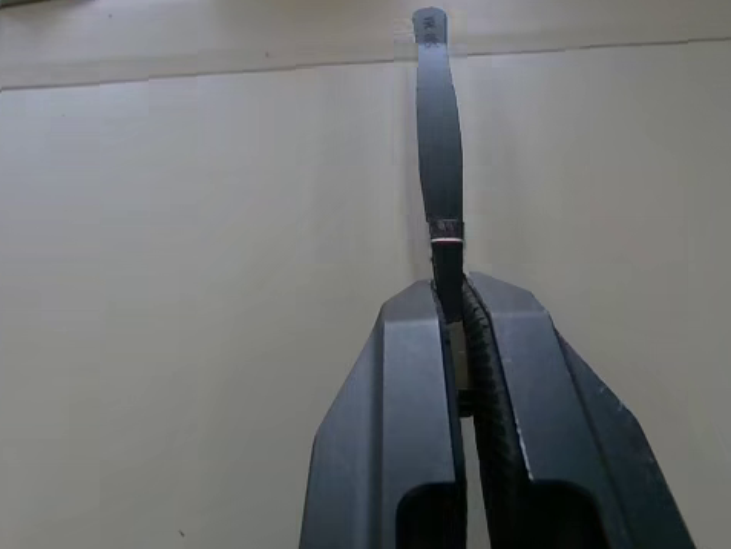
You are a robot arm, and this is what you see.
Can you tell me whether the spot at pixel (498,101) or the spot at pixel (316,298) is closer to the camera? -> the spot at pixel (316,298)
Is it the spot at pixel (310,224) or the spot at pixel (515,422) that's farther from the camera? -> the spot at pixel (310,224)
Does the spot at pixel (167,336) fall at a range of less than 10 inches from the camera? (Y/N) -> Y
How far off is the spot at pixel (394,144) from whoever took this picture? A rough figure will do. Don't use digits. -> six inches
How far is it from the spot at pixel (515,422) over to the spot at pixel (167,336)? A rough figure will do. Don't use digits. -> three inches
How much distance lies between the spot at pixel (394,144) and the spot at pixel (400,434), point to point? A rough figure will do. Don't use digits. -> four inches
